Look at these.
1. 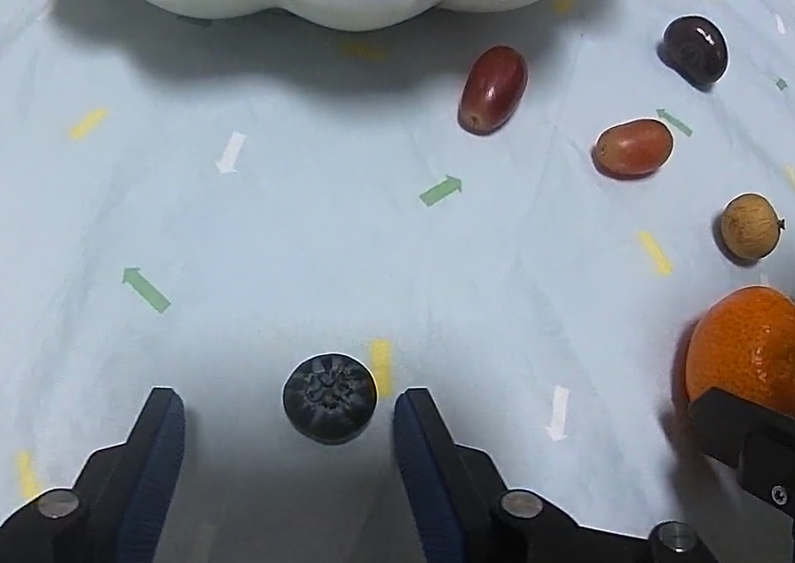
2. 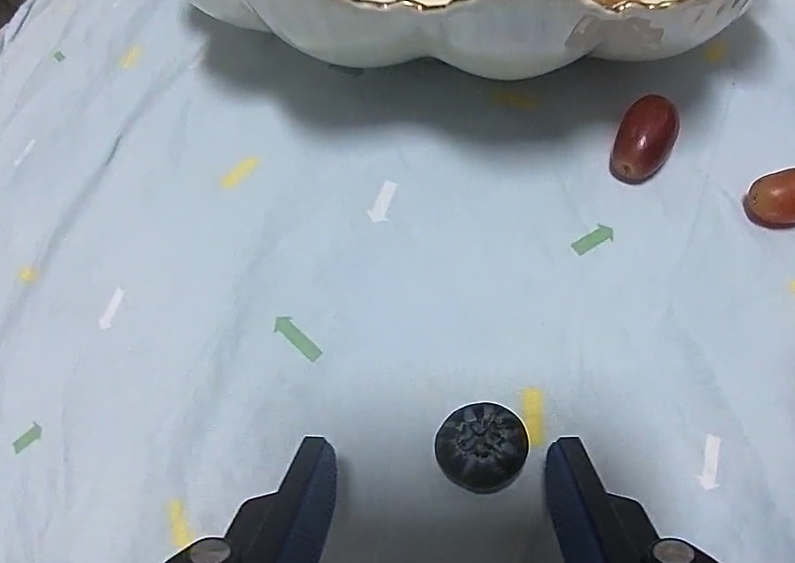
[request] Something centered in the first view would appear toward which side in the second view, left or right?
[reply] right
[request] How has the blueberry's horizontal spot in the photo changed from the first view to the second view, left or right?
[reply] right
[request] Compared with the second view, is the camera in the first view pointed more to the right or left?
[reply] right
